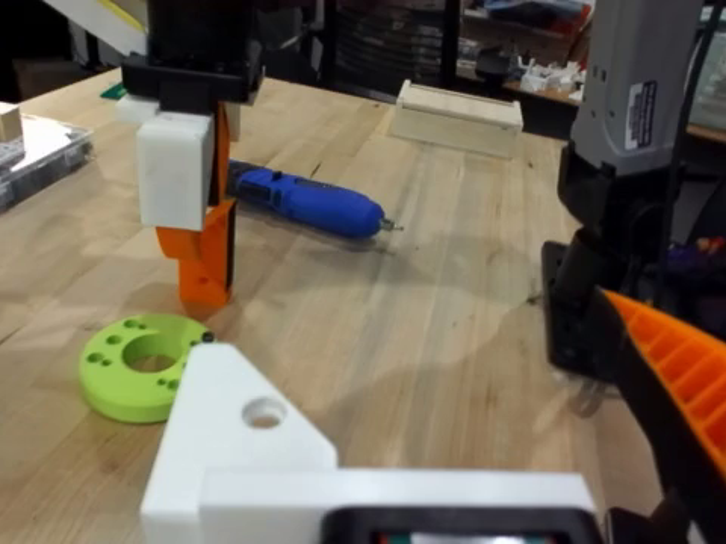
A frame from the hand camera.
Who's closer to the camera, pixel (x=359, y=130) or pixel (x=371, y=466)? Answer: Pixel (x=371, y=466).
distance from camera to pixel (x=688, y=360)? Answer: 5.3 inches.
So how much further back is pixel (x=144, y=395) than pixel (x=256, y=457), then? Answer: 9.2 inches.
